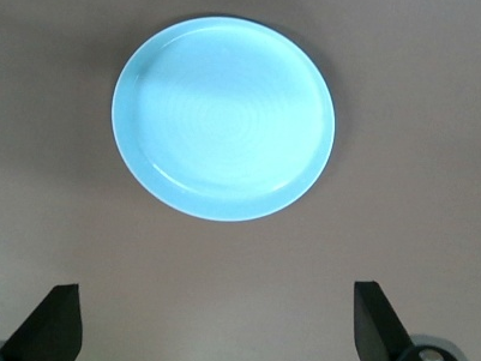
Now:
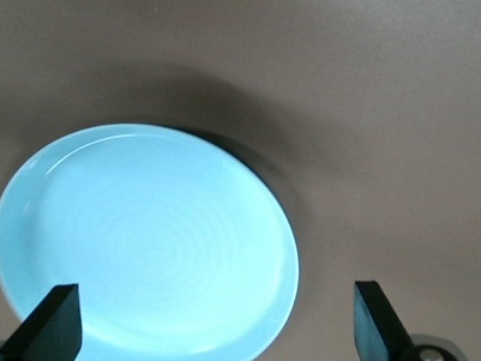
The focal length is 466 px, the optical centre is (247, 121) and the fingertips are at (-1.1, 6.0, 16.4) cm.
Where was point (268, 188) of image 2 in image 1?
[306, 55]
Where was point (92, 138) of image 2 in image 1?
[172, 36]
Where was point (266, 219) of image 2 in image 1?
[307, 84]
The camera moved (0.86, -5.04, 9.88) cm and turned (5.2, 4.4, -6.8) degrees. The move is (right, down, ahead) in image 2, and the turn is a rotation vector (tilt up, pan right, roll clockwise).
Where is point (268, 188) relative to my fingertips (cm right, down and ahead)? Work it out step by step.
In image 1: (306, 55)
Lens distortion: small
Corrected for the turn = (306, 55) rotated by (-5.2, -4.4, 6.8) degrees = (274, 103)
Shift in y = 103 − 188 = -85 px
Pixels from centre = 103 − 121 = -18 px
Depth = (focal length × move down − pixels from centre × move ahead) ÷ shift = (466 × (-5.04) − (-18) × 9.88) ÷ (-85) = (-2348.64 − (-177.84)) ÷ (-85) = -2170.8 ÷ (-85) = 25.5 cm
Right of the camera = (x − centre x) × depth ÷ focal length = (268 − 247) × 25.5 ÷ 466 = 1.1 cm
Down from the camera = (y − centre y) × depth ÷ focal length = (188 − 121) × 25.5 ÷ 466 = 3.7 cm
Offset = (right, down, depth) − fingertips = (1.1, 3.7, 25.5) − (-1.1, 6.0, 16.4) = (2.2, -2.3, 9.1) cm
Between the fingers? no
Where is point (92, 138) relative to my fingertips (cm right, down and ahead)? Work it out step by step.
In image 1: (172, 36)
Lens distortion: small
Corrected for the turn = (172, 36) rotated by (-5.2, -4.4, 6.8) degrees = (144, 68)
Shift in y = 68 − 138 = -70 px
Pixels from centre = 68 − 121 = -53 px
Depth = (focal length × move down − pixels from centre × move ahead) ÷ shift = (466 × (-5.04) − (-53) × 9.88) ÷ (-70) = (-2348.64 − (-523.64)) ÷ (-70) = -1825 ÷ (-70) = 26.1 cm
Right of the camera = (x − centre x) × depth ÷ focal length = (92 − 247) × 26.1 ÷ 466 = -8.7 cm
Down from the camera = (y − centre y) × depth ÷ focal length = (138 − 121) × 26.1 ÷ 466 = 1.0 cm
Offset = (right, down, depth) − fingertips = (-8.7, 1.0, 26.1) − (-1.1, 6.0, 16.4) = (-7.6, -5.0, 9.7) cm
Between the fingers? no
